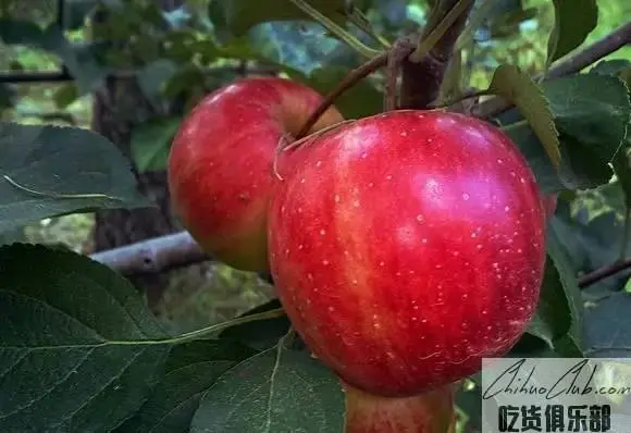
Query: Measure the width of the red apple seen at (x=408, y=249) from the image.
Result: 7 centimetres
Query: How long is the apple stem seen at (x=343, y=88) physically?
Result: 4 centimetres
Query: What's the depth to the apple stem seen at (x=343, y=88)?
Result: 36 centimetres
